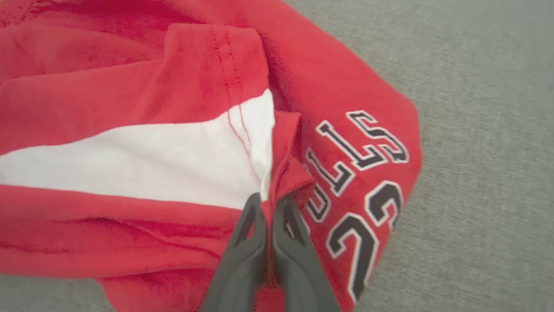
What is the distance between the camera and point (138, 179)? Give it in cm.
13.5
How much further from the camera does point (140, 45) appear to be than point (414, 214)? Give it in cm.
4.2
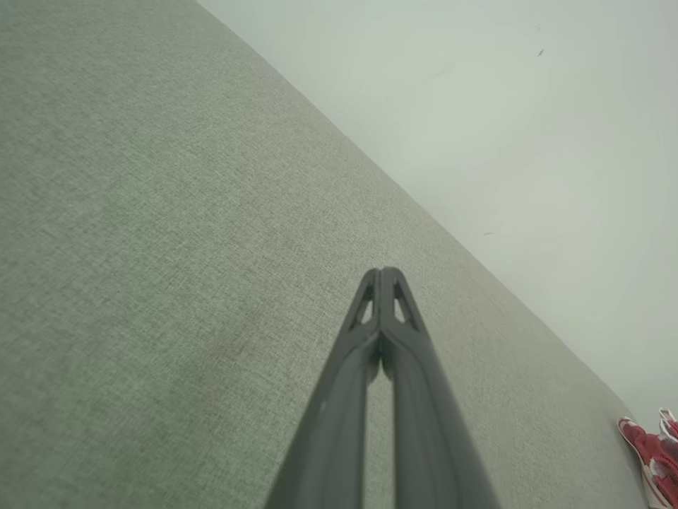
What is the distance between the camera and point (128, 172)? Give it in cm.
18.9
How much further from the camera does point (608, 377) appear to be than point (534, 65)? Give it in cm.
25.0
